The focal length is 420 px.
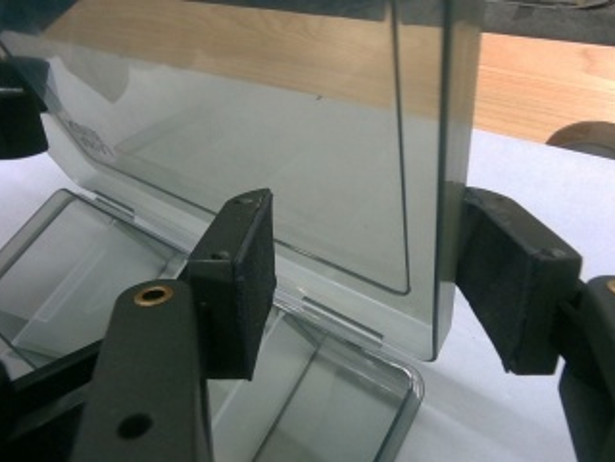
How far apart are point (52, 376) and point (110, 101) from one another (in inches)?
4.27

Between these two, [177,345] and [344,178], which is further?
[344,178]

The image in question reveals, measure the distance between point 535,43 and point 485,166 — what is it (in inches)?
4.78

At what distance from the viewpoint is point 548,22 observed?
3.890ft

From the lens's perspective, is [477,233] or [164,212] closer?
[477,233]

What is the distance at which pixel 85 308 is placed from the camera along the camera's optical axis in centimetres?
19.2

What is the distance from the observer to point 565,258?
7.1 centimetres

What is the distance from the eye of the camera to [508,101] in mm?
238

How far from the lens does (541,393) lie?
5.56 inches

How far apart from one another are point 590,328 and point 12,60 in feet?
0.711

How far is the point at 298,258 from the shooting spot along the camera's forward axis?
0.134 meters

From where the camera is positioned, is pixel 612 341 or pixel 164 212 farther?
pixel 164 212

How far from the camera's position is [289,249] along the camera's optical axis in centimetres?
13.4

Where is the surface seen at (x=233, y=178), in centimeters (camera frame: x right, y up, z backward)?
(-2.2, 1.6, -12.5)

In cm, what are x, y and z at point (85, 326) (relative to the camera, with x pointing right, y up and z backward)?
(-10.0, -4.3, -19.5)

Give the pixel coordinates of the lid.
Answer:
(314, 162)

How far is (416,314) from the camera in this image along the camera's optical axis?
0.104 metres

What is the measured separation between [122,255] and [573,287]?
184mm
